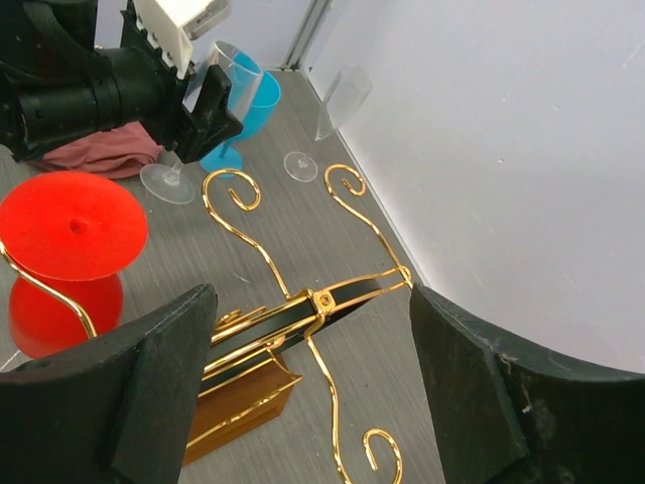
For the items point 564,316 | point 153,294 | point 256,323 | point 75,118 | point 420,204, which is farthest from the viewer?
point 420,204

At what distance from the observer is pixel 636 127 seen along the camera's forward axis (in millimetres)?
464

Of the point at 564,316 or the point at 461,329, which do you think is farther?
the point at 564,316

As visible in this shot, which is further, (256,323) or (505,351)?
(256,323)

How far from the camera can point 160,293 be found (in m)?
0.512

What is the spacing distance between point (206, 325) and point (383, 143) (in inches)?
27.22

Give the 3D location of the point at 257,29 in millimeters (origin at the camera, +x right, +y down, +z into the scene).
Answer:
(-122, -445, 807)

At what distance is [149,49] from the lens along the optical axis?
0.309m

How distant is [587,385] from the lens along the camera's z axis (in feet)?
0.173

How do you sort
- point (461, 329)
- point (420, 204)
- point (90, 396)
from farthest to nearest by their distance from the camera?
point (420, 204) → point (461, 329) → point (90, 396)

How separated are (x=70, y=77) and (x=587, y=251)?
60.8cm

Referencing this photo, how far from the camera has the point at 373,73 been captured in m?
0.753

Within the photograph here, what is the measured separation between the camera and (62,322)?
0.277m

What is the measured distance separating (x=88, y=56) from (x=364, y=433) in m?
0.519

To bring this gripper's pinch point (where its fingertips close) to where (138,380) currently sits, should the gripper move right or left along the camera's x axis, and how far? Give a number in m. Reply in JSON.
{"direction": "left", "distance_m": 0.037}

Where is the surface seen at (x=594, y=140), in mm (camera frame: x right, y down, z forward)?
(353, -135, 499)

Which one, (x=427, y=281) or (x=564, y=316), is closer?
(x=564, y=316)

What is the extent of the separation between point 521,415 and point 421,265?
705 millimetres

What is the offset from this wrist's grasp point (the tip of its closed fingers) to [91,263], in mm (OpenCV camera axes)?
(-126, -8, 73)

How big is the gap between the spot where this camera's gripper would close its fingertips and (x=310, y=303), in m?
0.119

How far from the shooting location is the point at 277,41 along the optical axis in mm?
857

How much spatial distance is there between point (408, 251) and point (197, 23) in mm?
575

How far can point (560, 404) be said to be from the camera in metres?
0.058

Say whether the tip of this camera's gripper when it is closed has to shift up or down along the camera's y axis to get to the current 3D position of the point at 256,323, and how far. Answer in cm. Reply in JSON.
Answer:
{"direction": "down", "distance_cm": 3.0}

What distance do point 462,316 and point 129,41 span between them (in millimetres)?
337

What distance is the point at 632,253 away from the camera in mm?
493

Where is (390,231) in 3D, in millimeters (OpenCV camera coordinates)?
(141, -29, 763)
